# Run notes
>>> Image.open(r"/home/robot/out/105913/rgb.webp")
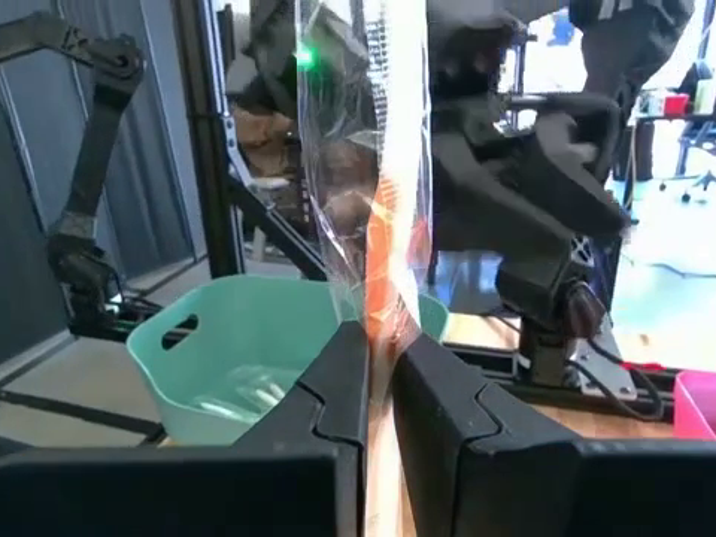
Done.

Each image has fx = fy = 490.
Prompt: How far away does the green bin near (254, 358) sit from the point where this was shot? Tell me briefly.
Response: Estimated at 0.58 m.

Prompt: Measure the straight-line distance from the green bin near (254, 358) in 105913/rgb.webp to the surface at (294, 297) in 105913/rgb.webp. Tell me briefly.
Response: Around 0.10 m, point to point.

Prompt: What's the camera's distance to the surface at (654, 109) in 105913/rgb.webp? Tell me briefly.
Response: Somewhere near 3.65 m.

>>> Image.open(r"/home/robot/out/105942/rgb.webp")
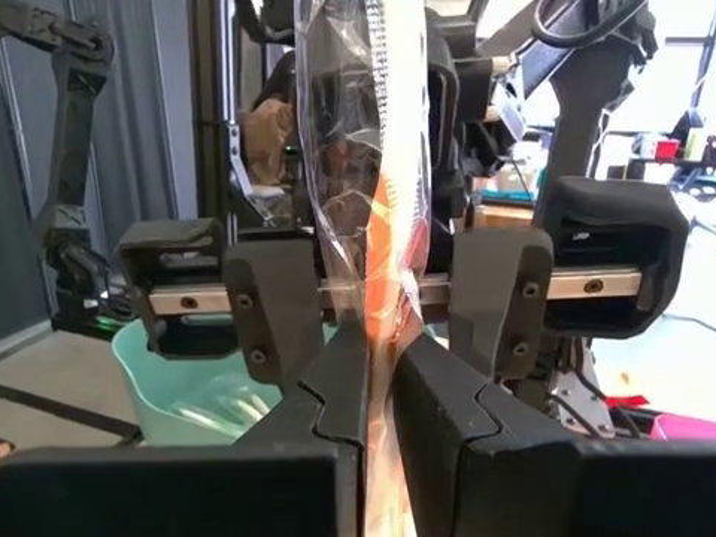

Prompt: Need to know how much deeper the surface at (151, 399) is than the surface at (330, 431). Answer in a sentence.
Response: The surface at (151, 399) sits 0.41 m further back.

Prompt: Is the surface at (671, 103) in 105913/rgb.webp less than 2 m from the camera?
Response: no

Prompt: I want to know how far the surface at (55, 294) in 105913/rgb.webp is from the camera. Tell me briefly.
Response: Approximately 2.33 m.

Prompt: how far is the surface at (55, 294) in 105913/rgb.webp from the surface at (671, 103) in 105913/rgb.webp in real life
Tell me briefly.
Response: 4.20 m

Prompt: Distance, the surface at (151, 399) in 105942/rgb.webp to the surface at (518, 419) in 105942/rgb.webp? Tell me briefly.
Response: 0.48 m or so.

